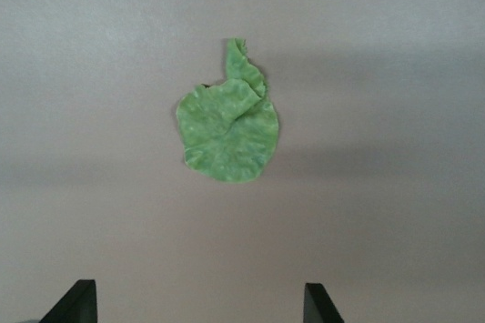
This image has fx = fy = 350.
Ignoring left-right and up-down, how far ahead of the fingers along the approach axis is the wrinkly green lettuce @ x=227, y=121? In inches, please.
I'd say 8.4 in.
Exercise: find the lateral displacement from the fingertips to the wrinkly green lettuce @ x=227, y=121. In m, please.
About 0.014 m right, I think.
